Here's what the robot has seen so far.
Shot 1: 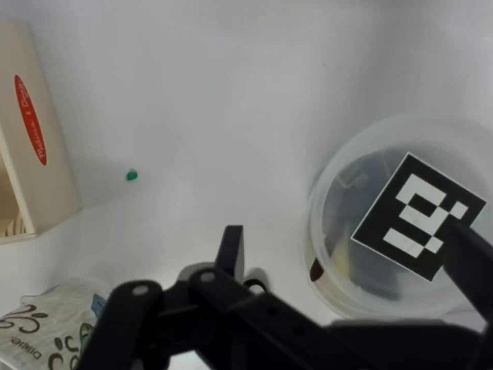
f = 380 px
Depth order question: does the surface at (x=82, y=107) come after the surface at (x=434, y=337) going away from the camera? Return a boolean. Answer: True
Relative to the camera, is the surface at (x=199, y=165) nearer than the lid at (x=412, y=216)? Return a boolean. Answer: False
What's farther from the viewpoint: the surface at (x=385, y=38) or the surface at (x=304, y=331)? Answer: surface at (x=385, y=38)
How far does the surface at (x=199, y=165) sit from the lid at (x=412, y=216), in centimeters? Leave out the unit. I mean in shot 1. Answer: 15.5
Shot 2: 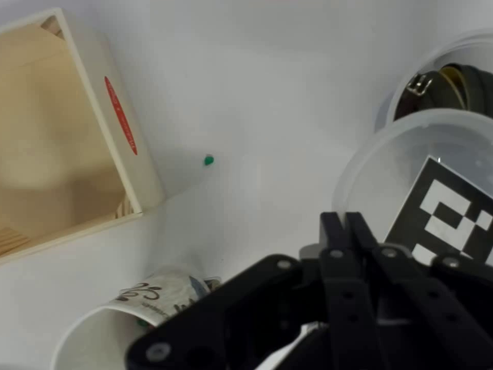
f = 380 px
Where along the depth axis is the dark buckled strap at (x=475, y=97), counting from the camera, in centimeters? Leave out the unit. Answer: 21.9
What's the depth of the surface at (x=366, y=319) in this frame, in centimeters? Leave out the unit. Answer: 8.6
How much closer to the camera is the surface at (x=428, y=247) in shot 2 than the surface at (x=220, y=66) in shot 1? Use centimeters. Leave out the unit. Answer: 9.0
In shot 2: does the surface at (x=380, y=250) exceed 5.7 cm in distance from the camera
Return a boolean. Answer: True
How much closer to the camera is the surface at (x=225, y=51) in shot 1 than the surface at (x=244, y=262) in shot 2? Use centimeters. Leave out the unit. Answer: 5.0
